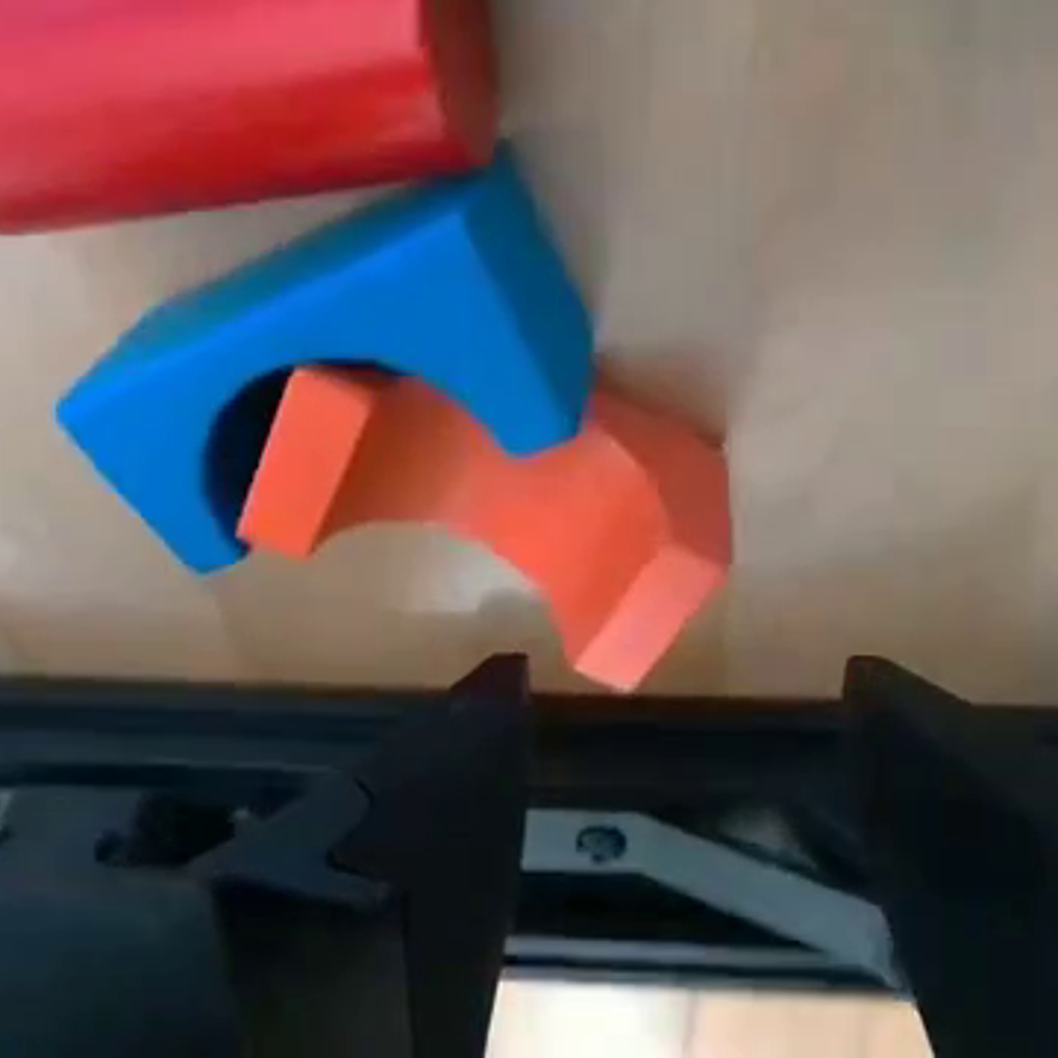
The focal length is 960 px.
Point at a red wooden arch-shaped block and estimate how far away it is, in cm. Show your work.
Position in the image: (601, 512)
Endpoints: (280, 410), (718, 581)
Size in the image = √((718 - 280)² + (581 - 410)²) = 470 px
Actual size ≈ 5.8 cm
Distance from the camera = focal length · actual size / size in the image = 960 · 5.8 / 470 = 11.8 cm
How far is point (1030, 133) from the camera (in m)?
0.115
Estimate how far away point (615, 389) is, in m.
0.139
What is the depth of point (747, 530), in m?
0.156
